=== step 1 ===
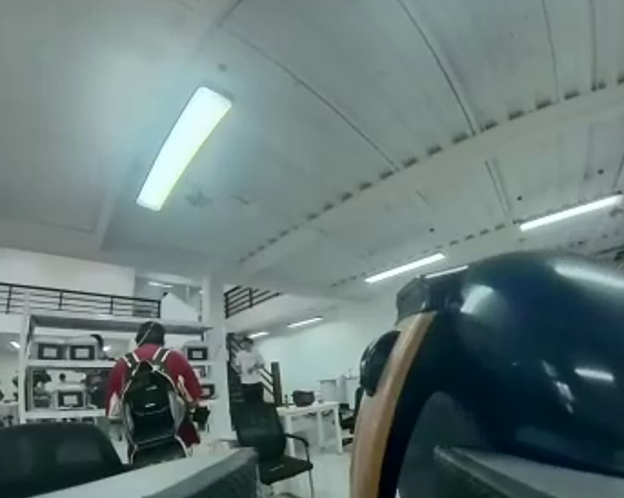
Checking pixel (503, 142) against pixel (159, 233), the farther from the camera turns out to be pixel (159, 233).
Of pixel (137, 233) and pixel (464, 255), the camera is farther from pixel (464, 255).
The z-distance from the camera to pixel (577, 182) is 2.37 m.
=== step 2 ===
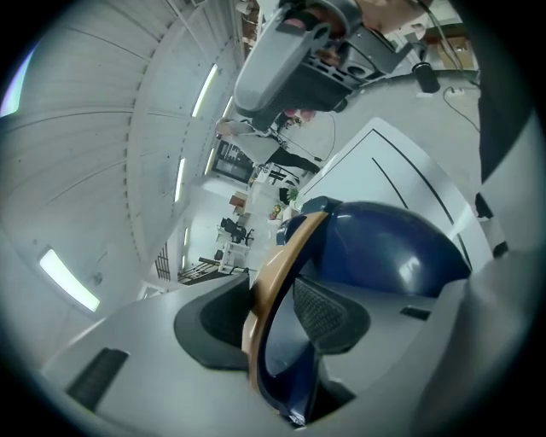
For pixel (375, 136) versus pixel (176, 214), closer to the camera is pixel (375, 136).
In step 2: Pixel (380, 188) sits 0.31 m from the camera.
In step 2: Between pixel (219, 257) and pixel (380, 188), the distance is 3.77 m.
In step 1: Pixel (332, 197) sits 2.78 m from the camera.
